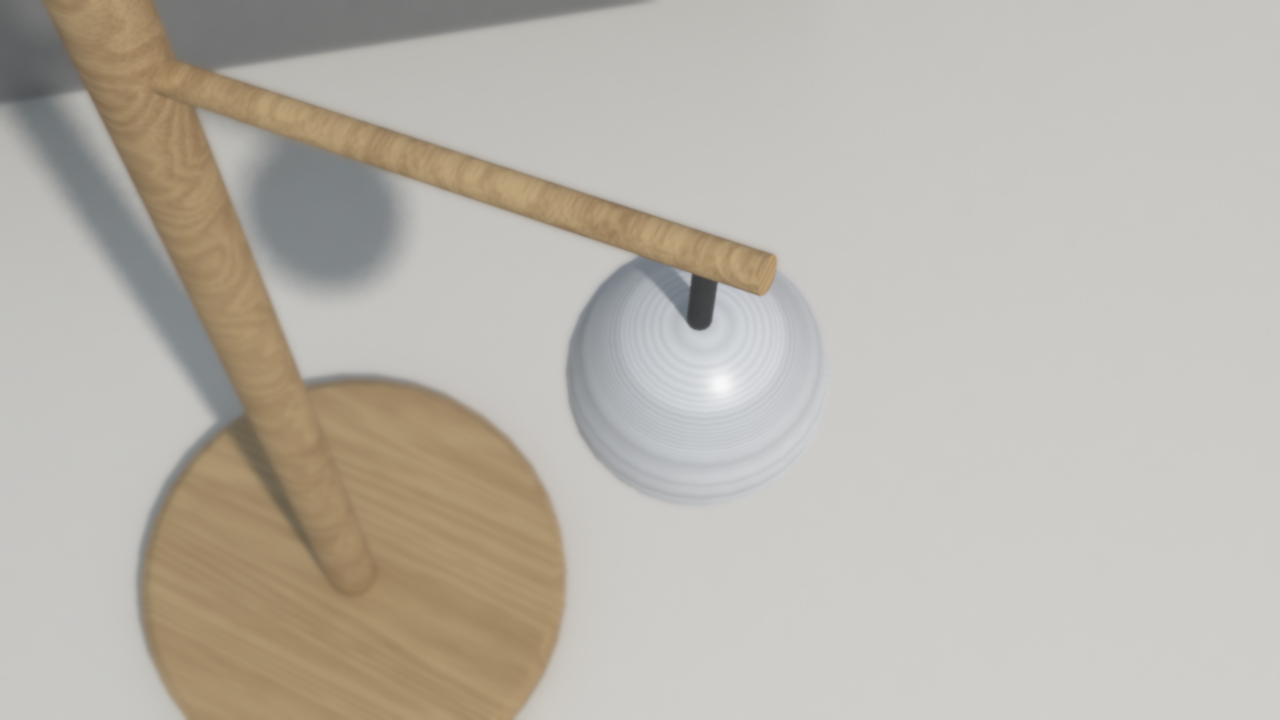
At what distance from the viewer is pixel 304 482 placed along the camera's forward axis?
438 mm

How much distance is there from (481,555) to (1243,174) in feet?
0.856

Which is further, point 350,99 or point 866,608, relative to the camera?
point 350,99

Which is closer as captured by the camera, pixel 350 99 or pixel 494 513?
pixel 494 513

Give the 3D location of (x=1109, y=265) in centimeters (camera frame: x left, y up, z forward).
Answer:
(-14.1, 2.8, 59.0)

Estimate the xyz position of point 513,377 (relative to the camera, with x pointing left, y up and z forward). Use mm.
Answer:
(37, -5, 573)

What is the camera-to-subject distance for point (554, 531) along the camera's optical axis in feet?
1.783

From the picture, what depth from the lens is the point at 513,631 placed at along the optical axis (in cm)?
53.2

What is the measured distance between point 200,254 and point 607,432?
9.0cm

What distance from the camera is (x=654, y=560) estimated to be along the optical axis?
55.4 centimetres

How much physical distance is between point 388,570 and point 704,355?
292 mm

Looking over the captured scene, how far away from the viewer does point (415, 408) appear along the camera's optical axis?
1.818ft

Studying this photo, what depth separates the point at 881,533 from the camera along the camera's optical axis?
1.833 ft

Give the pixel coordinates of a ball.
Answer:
(695, 384)

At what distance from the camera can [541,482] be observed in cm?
55.0

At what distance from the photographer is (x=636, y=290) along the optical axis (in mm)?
268

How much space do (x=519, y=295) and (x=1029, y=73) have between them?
0.573ft

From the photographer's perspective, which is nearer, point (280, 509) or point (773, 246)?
point (280, 509)
